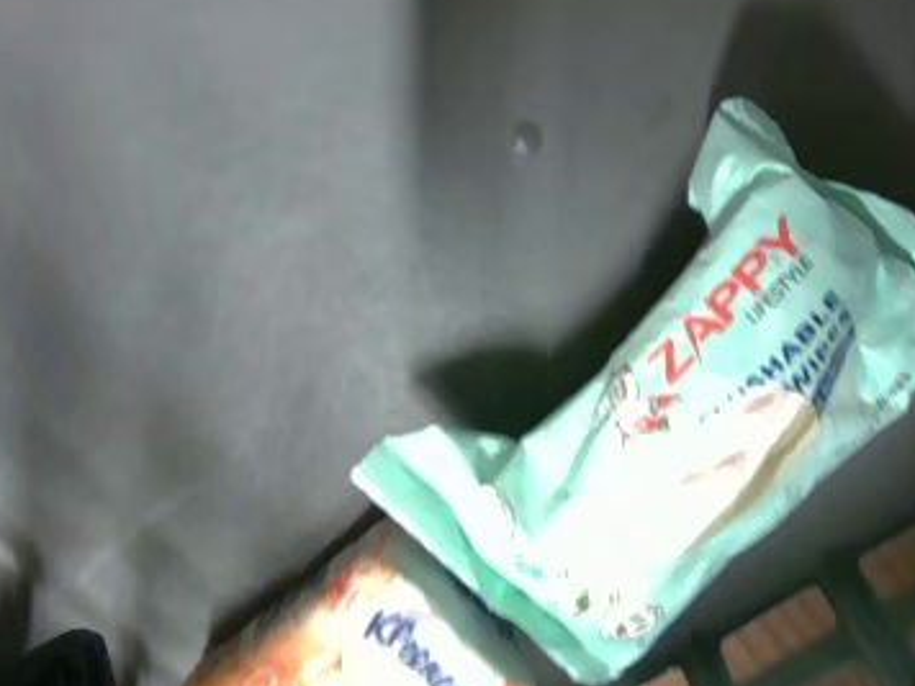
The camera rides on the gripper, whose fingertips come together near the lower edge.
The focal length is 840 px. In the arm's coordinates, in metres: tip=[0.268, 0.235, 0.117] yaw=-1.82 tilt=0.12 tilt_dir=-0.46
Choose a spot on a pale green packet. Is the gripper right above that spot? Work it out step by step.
Pale green packet: at (584, 520)
Going straight down, the gripper lands at: (499, 434)
Gap right in the picture ≈ 0.017 m
Gap up in the picture ≈ -0.013 m
Picture right, in the arm's axes = (cos(yaw), sin(yaw)) = (cos(-1.82), sin(-1.82)) = (-0.247, -0.969)
Picture up, in the arm's axes = (-sin(yaw), cos(yaw)) = (0.969, -0.247)
Move = gap right × picture right + gap up × picture up = 0.017 × (-0.247, -0.969) + (-0.013) × (0.969, -0.247) = (-0.017, -0.013) m
Goal = tip + move = (0.268, 0.235) + (-0.017, -0.013) = (0.251, 0.222) m
Distance to move = √((-0.017)² + (-0.013)²) = 0.021 m
Lined up (within 0.02 m)? 0.021 ≥ 0.02, so no
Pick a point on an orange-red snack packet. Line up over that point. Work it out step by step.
Orange-red snack packet: at (366, 682)
Going straight down, the gripper lands at: (499, 434)
Gap right in the picture ≈ -0.028 m
Gap up in the picture ≈ -0.060 m
Picture right, in the arm's axes = (cos(yaw), sin(yaw)) = (cos(-1.82), sin(-1.82)) = (-0.247, -0.969)
Picture up, in the arm's axes = (-sin(yaw), cos(yaw)) = (0.969, -0.247)
Move = gap right × picture right + gap up × picture up = -0.028 × (-0.247, -0.969) + (-0.060) × (0.969, -0.247) = (-0.051, 0.042) m
Goal = tip + move = (0.268, 0.235) + (-0.051, 0.042) = (0.217, 0.277) m
Distance to move = √((-0.051)² + 0.042²) = 0.066 m
Lined up before moving (within 0.02 m)? 0.066 ≥ 0.02, so no
